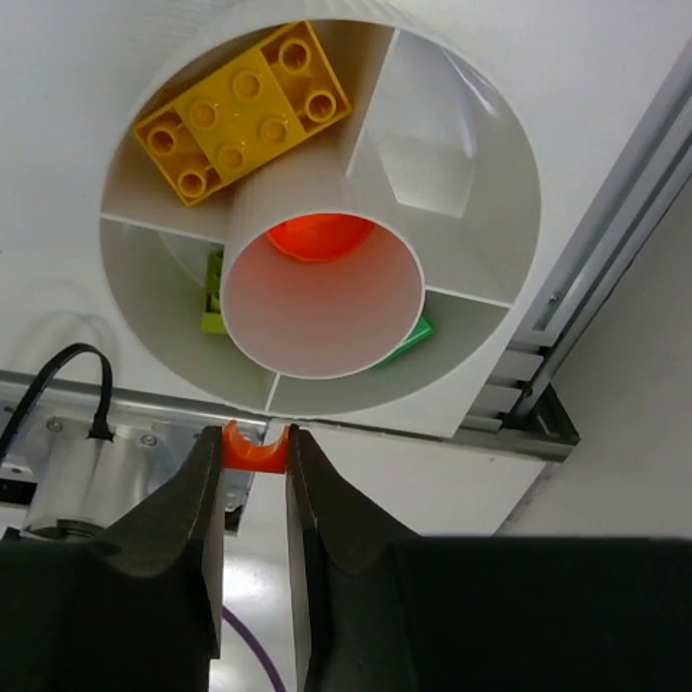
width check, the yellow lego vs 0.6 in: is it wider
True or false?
True
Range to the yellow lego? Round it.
7 in
